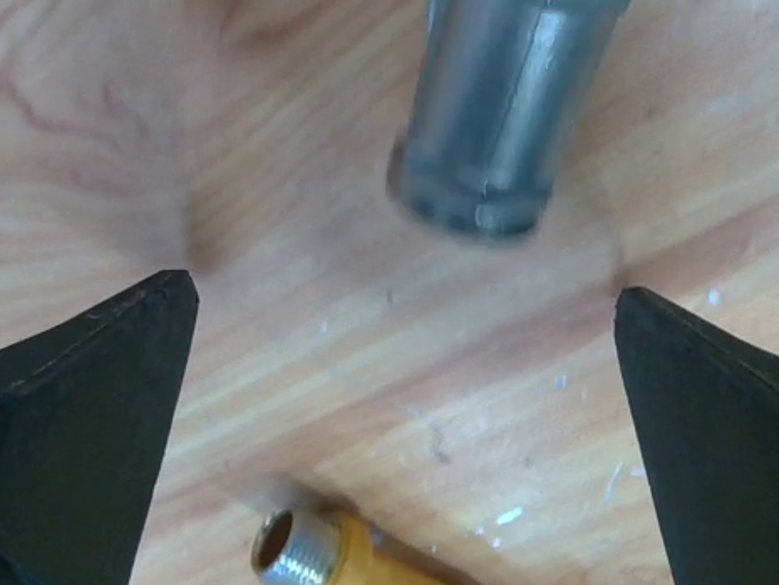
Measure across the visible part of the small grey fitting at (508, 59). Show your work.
Actual span: about 2.7 cm
Edge pixels: (428, 30), (587, 88)
Span in the image = sqrt((587 - 428)^2 + (88 - 30)^2) = 169 px
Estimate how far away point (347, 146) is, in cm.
13.7
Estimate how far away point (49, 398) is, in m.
0.09
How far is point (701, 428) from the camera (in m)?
0.11
